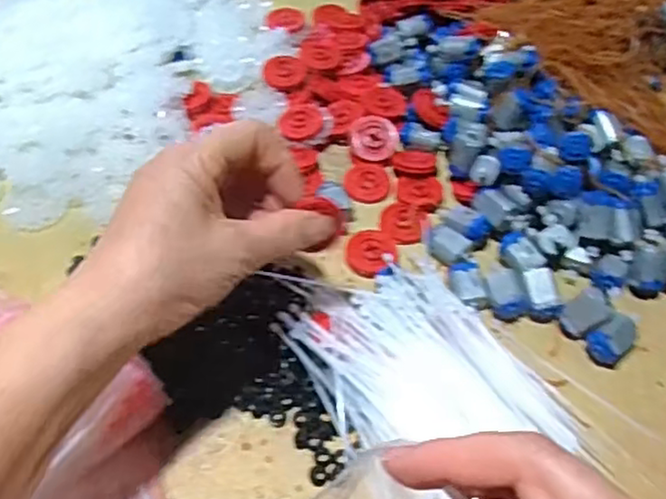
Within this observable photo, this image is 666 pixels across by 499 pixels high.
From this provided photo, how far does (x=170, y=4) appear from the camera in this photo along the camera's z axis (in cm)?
52.5

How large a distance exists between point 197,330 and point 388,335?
0.337 feet

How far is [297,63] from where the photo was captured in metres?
0.513

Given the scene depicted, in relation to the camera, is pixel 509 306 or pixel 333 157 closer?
pixel 509 306

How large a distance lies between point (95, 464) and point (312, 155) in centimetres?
24.2

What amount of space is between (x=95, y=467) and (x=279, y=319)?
11.8cm

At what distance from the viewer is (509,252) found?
41.6cm

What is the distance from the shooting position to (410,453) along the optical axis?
23.2cm

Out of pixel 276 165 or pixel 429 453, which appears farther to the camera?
pixel 276 165

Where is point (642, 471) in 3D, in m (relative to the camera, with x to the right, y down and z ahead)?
(0.155, 0.111, 0.345)

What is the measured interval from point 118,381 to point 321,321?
0.110 metres

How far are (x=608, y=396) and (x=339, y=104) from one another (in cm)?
26.3

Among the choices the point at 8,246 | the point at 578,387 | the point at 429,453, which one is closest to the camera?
the point at 429,453

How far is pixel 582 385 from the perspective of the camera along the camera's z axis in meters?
0.375

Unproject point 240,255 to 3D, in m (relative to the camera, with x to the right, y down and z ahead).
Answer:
(-0.041, 0.003, 0.306)

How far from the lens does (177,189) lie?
0.300 m

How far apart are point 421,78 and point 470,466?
13.08 inches

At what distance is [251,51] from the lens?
1.722 ft

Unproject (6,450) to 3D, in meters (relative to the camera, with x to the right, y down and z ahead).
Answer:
(-0.118, 0.073, 0.249)

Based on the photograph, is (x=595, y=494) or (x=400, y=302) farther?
(x=400, y=302)

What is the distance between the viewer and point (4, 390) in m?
0.249

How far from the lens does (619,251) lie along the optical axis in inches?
16.08

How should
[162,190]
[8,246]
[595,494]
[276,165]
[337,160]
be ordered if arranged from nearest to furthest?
[595,494]
[162,190]
[276,165]
[8,246]
[337,160]
